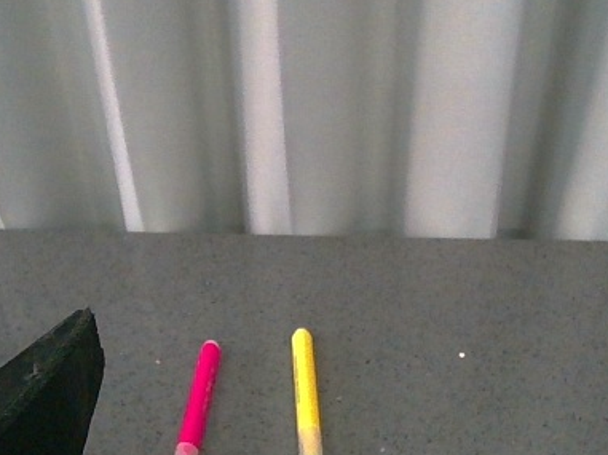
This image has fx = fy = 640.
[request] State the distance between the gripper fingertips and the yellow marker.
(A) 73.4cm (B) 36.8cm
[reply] B
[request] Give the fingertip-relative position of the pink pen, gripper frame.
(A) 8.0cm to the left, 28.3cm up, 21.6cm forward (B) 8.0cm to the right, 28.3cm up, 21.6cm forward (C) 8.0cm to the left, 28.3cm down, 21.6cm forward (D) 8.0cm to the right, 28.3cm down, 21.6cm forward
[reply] C
